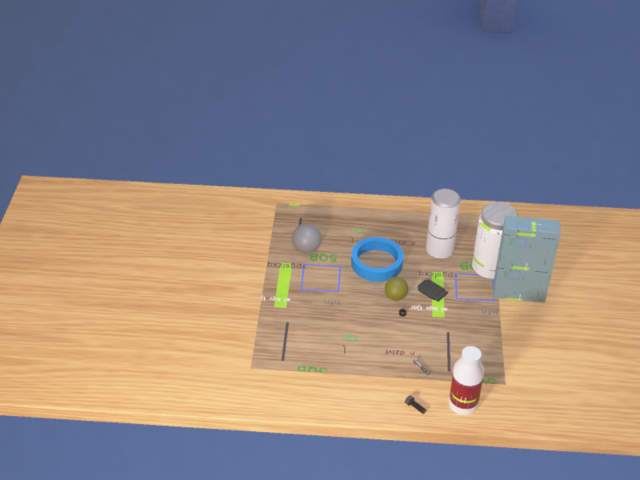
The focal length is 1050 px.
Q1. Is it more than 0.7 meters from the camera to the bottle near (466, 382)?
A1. Yes.

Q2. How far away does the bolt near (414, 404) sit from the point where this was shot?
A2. 1.71 meters.

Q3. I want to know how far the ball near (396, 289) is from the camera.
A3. 1.87 meters.

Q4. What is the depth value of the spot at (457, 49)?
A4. 4.17 meters.

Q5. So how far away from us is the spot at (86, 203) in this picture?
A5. 2.09 meters.

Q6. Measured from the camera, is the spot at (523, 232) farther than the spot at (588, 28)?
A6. No.

